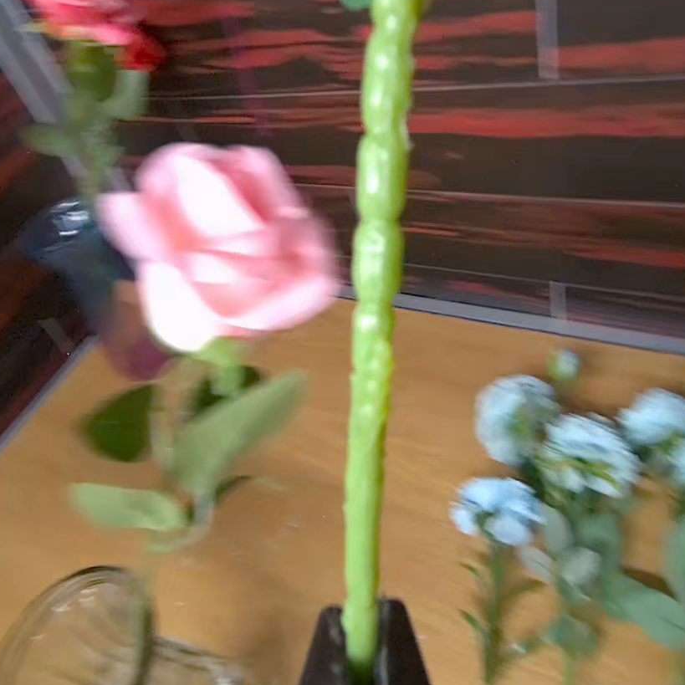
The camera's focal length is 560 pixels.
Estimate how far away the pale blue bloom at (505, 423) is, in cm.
49.6
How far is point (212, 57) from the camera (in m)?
0.62
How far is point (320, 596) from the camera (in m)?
0.51
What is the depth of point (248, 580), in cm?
53.7
